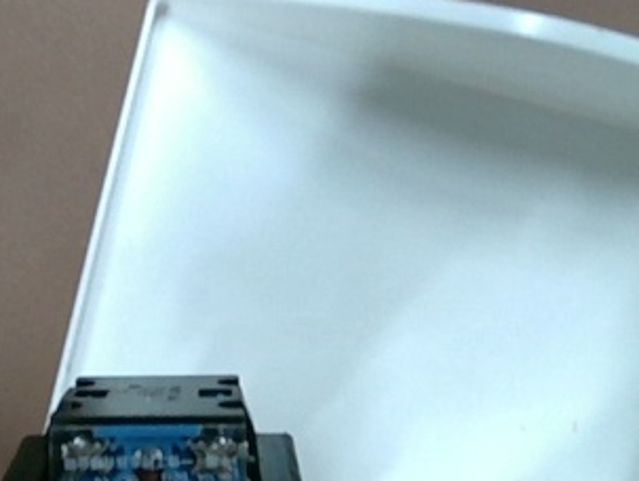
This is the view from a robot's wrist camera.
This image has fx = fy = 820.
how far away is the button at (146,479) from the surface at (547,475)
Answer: Roughly 14.0 cm
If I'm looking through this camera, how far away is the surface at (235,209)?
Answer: Roughly 22.2 cm
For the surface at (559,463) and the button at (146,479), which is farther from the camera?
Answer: The surface at (559,463)
